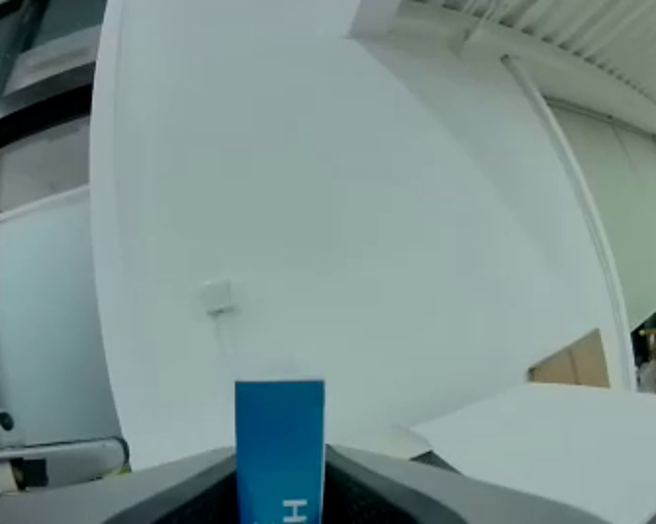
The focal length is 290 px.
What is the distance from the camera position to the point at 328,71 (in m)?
1.241

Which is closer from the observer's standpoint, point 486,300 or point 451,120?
point 486,300

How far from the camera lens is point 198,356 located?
2.542ft

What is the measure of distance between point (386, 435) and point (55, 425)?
52.91 inches

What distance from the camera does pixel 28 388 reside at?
0.825 meters

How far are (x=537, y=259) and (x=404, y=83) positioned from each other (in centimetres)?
101.8

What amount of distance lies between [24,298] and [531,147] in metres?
2.691

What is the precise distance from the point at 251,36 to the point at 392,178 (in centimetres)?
95.6

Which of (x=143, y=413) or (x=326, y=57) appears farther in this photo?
(x=326, y=57)

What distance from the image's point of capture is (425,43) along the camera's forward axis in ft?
5.017

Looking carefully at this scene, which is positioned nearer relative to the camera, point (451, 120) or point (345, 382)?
point (345, 382)

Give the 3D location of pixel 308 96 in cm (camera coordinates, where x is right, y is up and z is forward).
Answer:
(-6.7, 68.5, 116.3)

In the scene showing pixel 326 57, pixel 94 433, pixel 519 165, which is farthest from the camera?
pixel 519 165

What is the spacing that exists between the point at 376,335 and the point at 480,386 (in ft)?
1.534

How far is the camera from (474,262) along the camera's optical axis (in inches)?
44.52

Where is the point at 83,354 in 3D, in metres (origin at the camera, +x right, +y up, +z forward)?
(-1.011, -0.363, 0.935)

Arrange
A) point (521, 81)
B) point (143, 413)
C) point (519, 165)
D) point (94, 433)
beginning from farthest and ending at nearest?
point (521, 81)
point (519, 165)
point (94, 433)
point (143, 413)

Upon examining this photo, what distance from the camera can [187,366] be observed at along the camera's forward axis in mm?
756

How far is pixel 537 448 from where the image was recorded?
439mm

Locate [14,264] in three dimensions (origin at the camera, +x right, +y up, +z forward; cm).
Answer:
(-147.5, 4.2, 95.7)

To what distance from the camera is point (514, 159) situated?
4.608 feet

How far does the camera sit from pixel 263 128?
1062mm

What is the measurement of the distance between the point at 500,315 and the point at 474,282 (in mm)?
175
